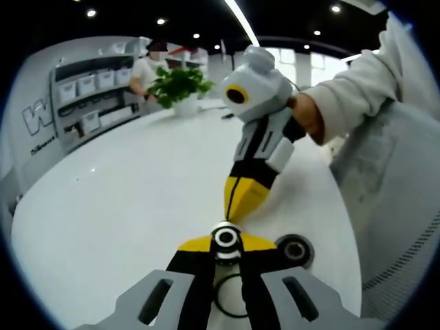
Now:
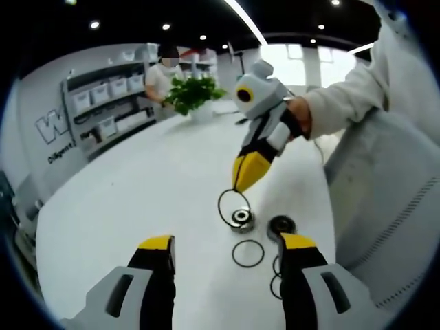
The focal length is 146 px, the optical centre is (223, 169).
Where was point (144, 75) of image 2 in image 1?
[131, 69]
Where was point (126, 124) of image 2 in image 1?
[110, 119]
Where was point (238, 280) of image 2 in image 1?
out of view
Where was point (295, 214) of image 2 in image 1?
[307, 231]
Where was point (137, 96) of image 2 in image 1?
[123, 91]
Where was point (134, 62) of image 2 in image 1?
[124, 55]
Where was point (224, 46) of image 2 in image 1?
[216, 46]
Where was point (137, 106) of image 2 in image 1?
[123, 101]
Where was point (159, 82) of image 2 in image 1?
[145, 75]
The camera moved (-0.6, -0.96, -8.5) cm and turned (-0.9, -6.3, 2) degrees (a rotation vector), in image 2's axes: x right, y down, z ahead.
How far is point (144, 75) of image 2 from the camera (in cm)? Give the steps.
Match in image 1: (131, 69)
Lens distortion: too large to triangulate
Depth ≈ 176.7 cm
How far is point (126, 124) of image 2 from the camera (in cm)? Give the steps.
Match in image 1: (110, 119)
Lens distortion: too large to triangulate
Depth ≈ 197.2 cm
